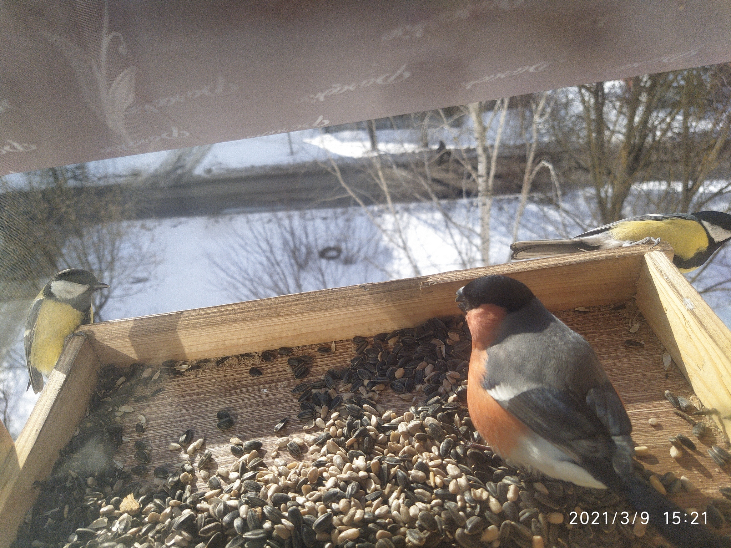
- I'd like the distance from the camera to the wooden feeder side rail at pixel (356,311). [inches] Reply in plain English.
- From the lens, the wooden feeder side rail at pixel (356,311) is about 12.8 in away.
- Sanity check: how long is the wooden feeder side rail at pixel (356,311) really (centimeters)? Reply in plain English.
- Taking its longest dimension, the wooden feeder side rail at pixel (356,311) measures about 31.0 cm.
